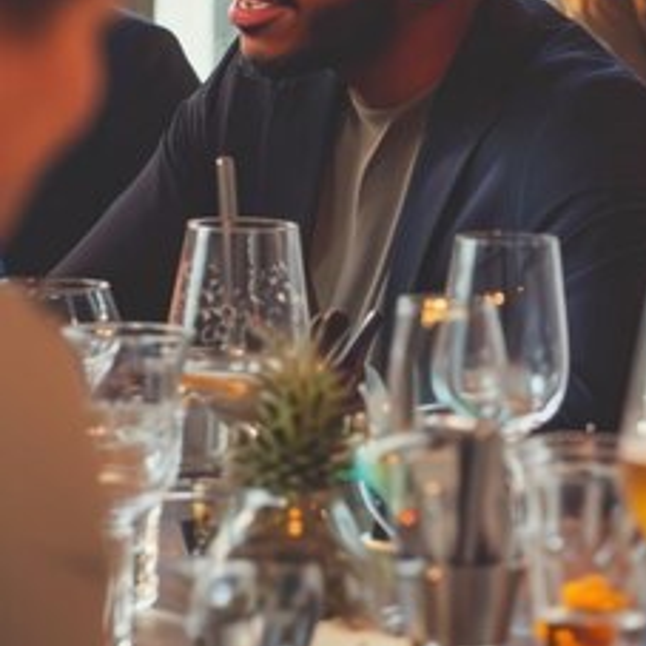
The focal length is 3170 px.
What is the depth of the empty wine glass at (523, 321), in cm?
245.1
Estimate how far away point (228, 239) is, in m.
2.715
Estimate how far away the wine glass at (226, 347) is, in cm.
272.1
